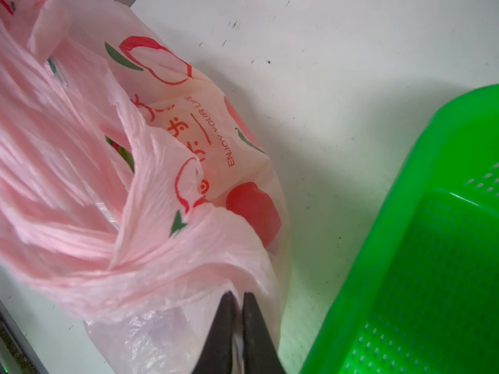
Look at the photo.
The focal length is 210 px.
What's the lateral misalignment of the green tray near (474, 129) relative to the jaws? right by 16.3 centimetres
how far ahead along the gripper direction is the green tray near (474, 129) about 8.4 centimetres
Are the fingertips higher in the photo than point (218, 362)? yes
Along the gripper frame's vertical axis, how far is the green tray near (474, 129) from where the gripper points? up by 5.5 centimetres
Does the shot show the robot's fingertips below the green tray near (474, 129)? yes
